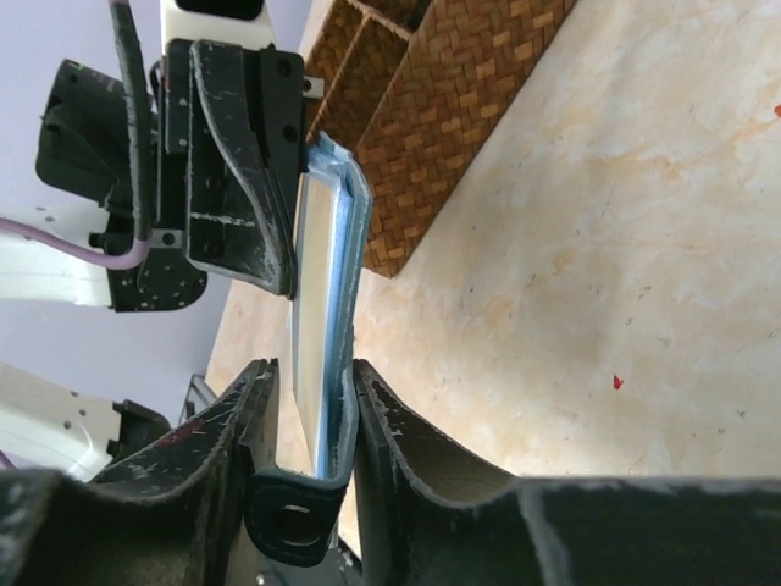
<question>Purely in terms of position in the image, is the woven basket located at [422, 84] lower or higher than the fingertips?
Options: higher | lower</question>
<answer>higher</answer>
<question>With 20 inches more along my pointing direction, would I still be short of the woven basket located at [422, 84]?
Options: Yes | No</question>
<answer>No</answer>
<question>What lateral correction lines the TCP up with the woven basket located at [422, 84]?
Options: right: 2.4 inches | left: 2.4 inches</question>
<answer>right: 2.4 inches</answer>
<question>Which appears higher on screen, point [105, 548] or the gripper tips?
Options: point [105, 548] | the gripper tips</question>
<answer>the gripper tips</answer>
